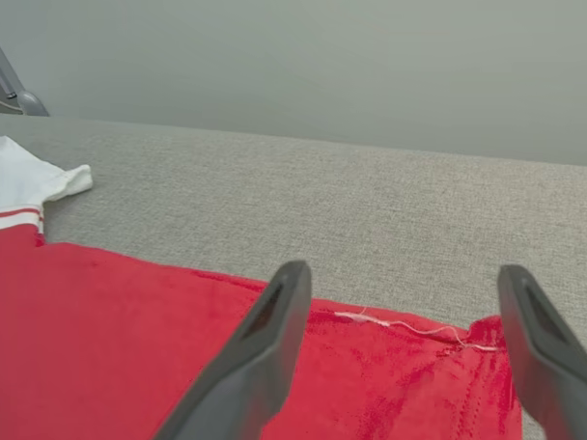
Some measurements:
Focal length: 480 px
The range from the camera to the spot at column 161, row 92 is 0.71 m.
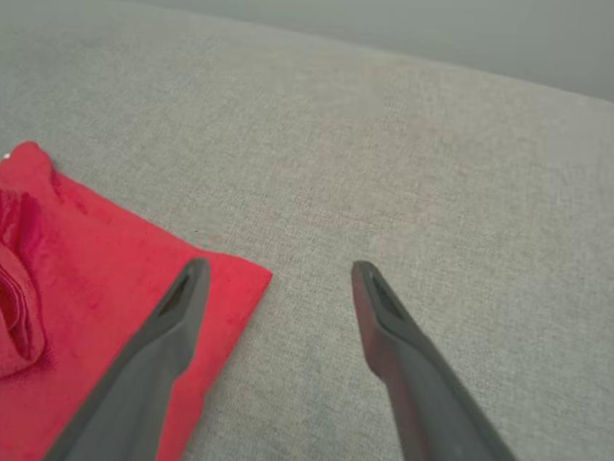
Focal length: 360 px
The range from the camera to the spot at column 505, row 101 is 0.32 m.
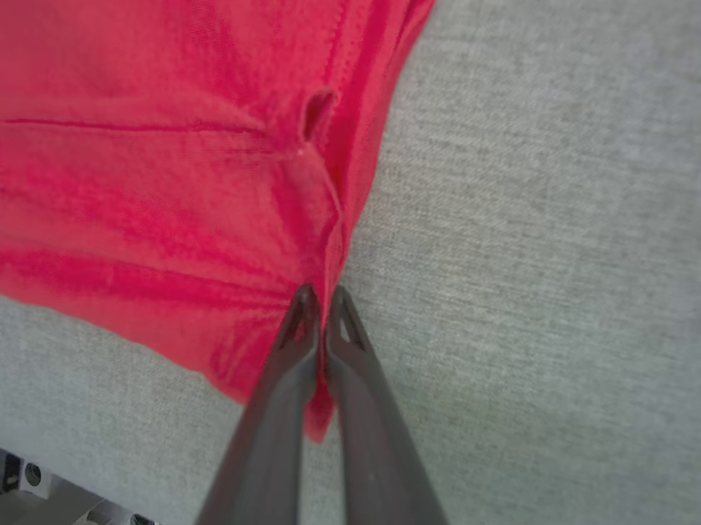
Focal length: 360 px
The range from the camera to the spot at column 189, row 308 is 0.10 m.
